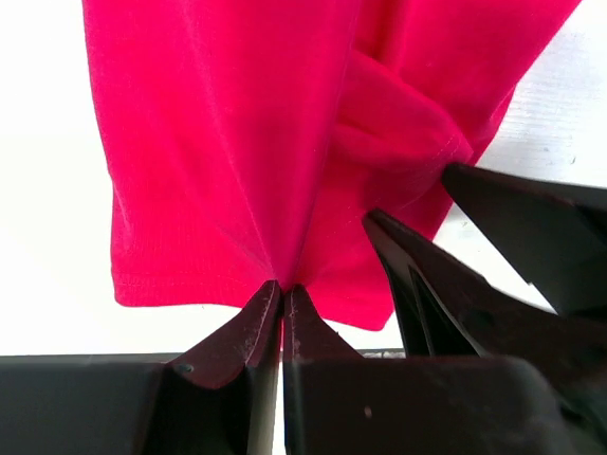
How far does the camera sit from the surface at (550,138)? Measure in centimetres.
20
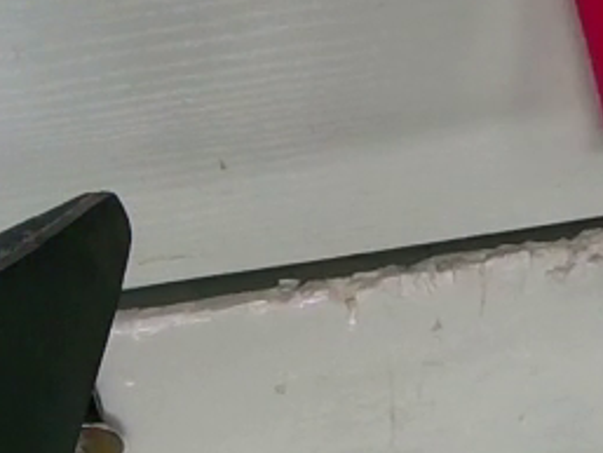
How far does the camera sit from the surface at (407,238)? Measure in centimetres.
27
